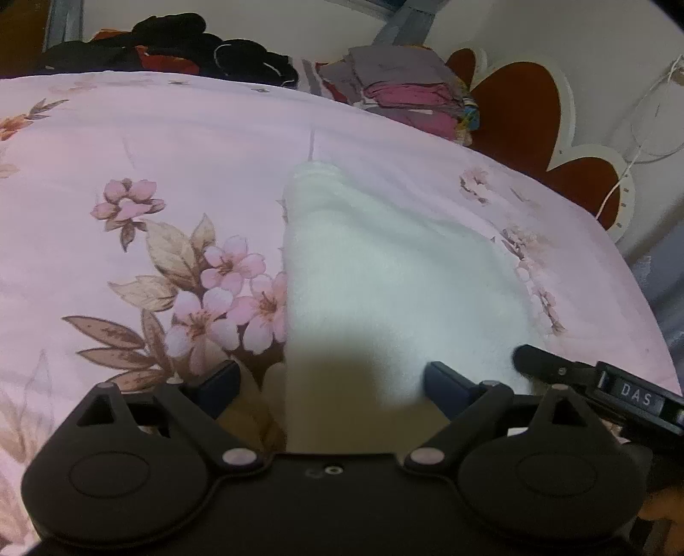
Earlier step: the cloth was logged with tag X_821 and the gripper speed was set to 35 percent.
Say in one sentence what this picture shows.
The picture shows a bed with a floral cover and a pale cloth laid on it, seen from behind a black gripper.

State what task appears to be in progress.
Folding a pale cloth

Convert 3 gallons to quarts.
3 gallons is 12 quarts.

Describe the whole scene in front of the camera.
A pale, folded piece of cloth lies on a pink bedspread printed with flowers and leaves, with black gripper parts in the foreground. Behind it are a dark pile of fabric, a stack of folded cloths and a scalloped red-brown panel with a cream edge.

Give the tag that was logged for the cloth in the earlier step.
The cloth was logged with tag X_821.

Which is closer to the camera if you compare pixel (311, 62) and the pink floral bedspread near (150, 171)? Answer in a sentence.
The pink floral bedspread near (150, 171) is nearer the lens.

